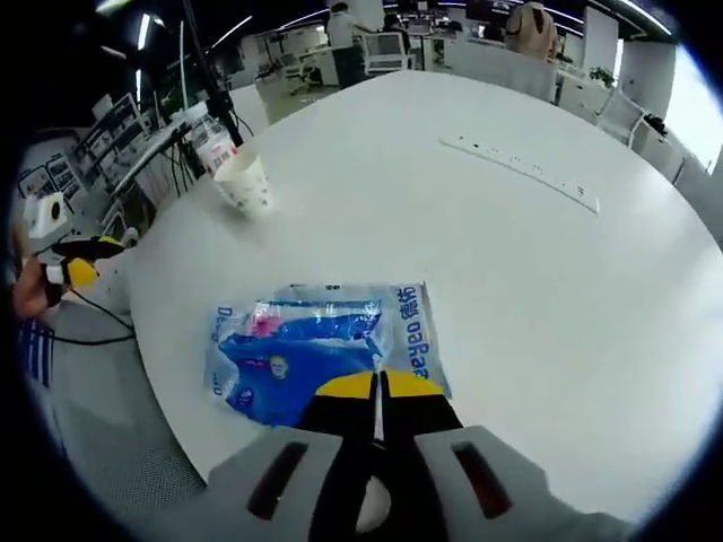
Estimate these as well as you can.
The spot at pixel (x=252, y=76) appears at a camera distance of 305.4 cm.
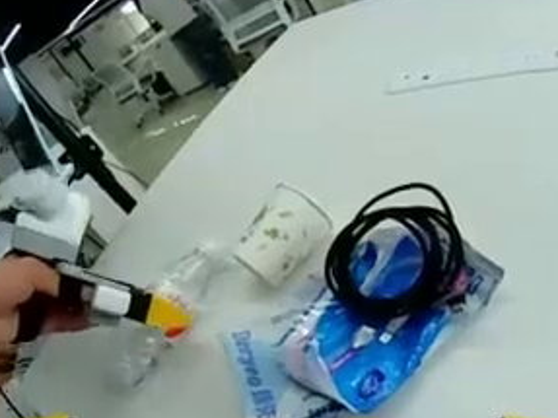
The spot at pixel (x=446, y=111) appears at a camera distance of 45.9 cm.
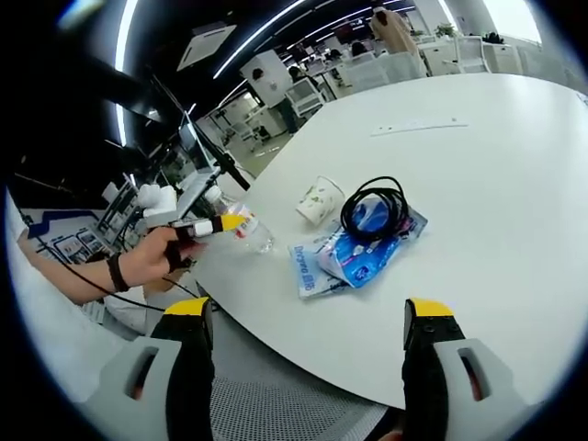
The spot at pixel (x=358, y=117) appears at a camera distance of 66.7 cm.
